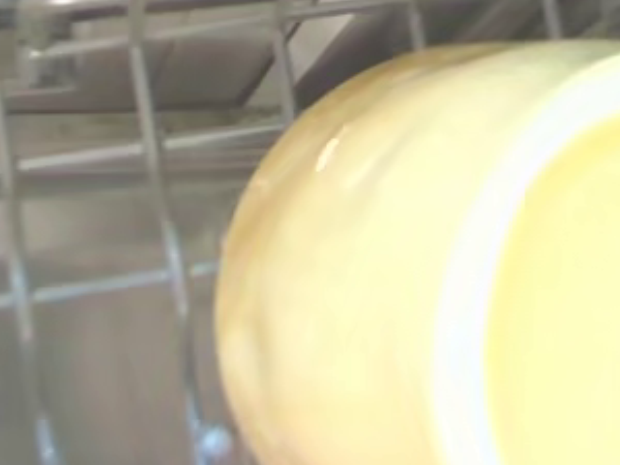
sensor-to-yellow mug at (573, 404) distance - 154 millimeters
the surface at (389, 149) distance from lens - 191 millimeters
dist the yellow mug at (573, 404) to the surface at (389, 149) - 55 millimeters
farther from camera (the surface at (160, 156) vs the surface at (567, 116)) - The surface at (160, 156)
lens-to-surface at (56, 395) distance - 537 millimeters
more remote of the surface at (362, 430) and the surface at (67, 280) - The surface at (67, 280)
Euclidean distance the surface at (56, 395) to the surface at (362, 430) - 377 millimeters
